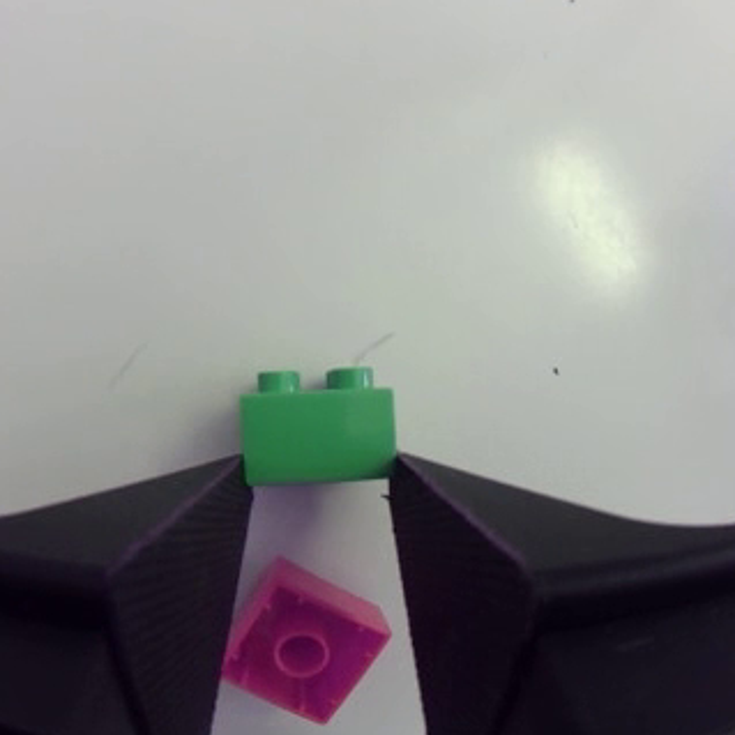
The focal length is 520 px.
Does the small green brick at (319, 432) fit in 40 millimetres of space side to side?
yes
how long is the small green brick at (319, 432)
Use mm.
Around 30 millimetres, longest side.
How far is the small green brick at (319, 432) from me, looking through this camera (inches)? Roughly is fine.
4 inches from the camera.
